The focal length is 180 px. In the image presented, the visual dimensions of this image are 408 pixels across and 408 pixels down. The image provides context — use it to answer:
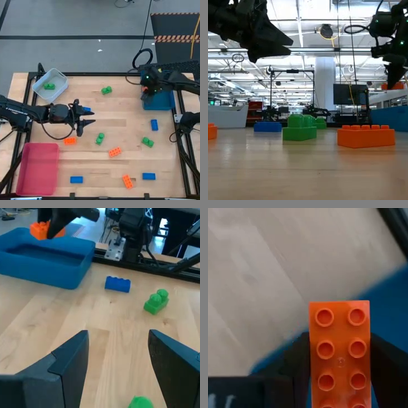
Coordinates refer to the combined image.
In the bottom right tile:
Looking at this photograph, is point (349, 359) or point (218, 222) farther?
point (218, 222)

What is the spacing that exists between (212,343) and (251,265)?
10.2 cm

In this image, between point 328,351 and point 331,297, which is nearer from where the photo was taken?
point 328,351

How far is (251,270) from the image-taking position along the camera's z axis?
0.22 m

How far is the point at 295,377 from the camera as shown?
0.06 m

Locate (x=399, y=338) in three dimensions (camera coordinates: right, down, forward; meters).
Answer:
(0.127, 0.042, 0.239)

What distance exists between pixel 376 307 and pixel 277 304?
131mm

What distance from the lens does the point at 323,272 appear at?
9.14 inches

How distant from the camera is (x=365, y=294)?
0.778 feet

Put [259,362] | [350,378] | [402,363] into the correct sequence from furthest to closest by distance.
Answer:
[259,362] > [350,378] > [402,363]

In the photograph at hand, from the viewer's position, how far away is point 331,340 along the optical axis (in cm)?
8.8

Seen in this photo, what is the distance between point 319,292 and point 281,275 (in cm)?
5.2

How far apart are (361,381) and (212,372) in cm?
19.0

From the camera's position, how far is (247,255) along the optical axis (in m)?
0.22

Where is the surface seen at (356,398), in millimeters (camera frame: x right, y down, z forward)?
(24, 45, 88)

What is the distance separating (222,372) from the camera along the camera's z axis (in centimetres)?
21.5

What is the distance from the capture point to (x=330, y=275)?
0.23 meters

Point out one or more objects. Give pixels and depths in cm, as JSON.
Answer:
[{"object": "orange brick", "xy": [340, 349], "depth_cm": 8.8}]
